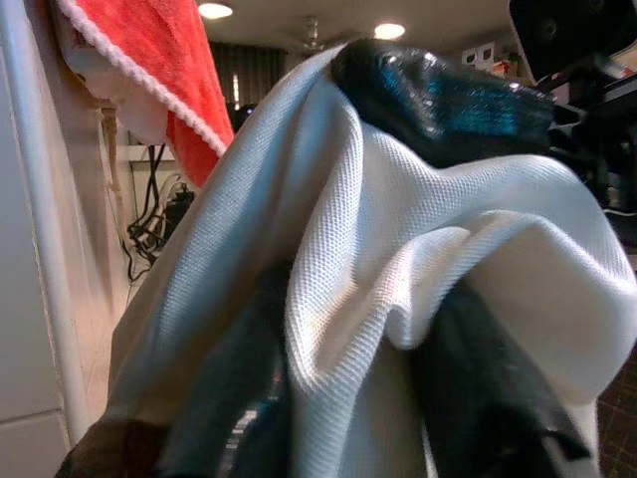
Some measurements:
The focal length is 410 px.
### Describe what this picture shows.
Black gripper fingers hold a bunched white textured cloth in a room with a red cloth hanging at the upper left, dark cables behind it and lights on the ceiling.

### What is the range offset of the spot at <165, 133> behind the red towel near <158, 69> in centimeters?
8.4 cm

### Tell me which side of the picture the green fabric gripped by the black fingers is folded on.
The fabric held by the black fingers is white, not green, and its folds run through the middle and right of the picture.

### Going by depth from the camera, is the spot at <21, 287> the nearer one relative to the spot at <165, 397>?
no

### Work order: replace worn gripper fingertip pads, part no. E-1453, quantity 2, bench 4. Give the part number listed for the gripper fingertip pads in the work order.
The part number listed is E-1453.

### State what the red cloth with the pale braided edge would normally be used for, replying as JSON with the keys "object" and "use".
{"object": "red cloth", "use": "drying or wiping things"}

